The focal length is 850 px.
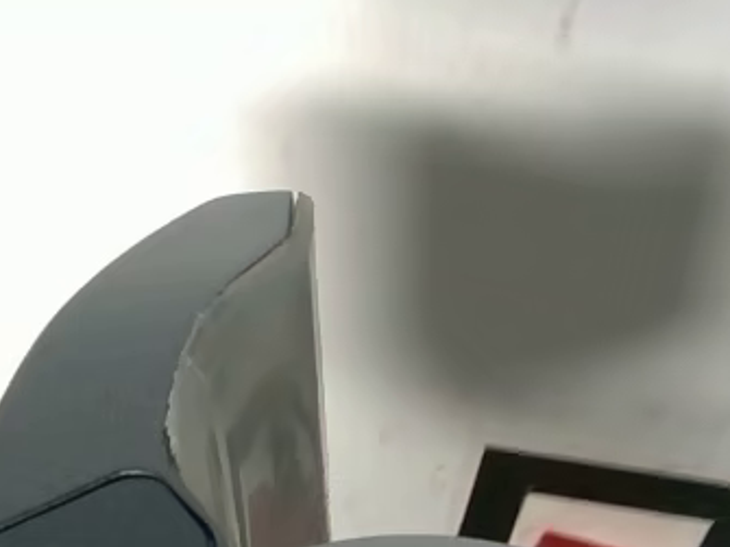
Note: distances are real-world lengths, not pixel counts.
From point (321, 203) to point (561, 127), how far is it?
0.065 meters

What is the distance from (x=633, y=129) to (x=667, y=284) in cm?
4.8

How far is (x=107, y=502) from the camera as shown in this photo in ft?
0.230

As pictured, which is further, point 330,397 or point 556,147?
point 330,397

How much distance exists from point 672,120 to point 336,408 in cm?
13.0

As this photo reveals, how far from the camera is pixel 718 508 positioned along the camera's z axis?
284 mm

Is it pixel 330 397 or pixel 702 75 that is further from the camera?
pixel 330 397

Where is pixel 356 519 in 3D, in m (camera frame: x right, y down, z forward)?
(-0.003, 0.086, 0.298)

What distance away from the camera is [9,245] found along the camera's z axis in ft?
0.804

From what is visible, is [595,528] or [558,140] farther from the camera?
[595,528]

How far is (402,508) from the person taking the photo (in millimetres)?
294

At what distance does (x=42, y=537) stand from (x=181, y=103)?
0.165m

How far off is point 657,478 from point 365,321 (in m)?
0.110

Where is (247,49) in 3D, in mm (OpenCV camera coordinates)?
(-29, -55, 209)

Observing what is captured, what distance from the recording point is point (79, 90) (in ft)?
0.714

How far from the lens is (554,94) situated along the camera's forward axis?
0.212m

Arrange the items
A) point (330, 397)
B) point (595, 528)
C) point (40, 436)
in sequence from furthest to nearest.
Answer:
1. point (595, 528)
2. point (330, 397)
3. point (40, 436)

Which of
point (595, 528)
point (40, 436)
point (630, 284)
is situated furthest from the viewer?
point (595, 528)

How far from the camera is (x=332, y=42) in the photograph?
0.681 ft

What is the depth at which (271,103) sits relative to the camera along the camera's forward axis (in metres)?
0.217

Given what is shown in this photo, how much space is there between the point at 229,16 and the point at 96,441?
15.1 cm

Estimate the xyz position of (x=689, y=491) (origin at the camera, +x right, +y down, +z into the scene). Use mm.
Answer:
(104, 70, 281)

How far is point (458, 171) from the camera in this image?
0.737 ft
